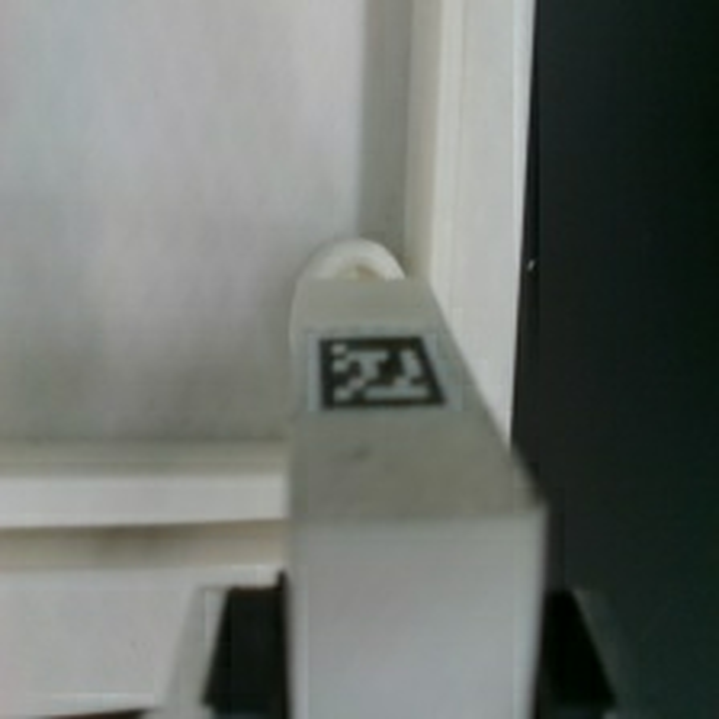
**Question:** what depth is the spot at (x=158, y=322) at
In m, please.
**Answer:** 0.142

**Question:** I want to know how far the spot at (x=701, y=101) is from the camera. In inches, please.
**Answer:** 7.5

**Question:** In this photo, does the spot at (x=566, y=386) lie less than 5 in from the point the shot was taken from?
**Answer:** no

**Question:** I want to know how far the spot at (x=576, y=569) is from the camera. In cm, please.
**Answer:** 18.8

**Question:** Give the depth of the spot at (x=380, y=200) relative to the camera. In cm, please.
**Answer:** 15.7

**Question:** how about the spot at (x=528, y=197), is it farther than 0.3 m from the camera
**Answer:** no

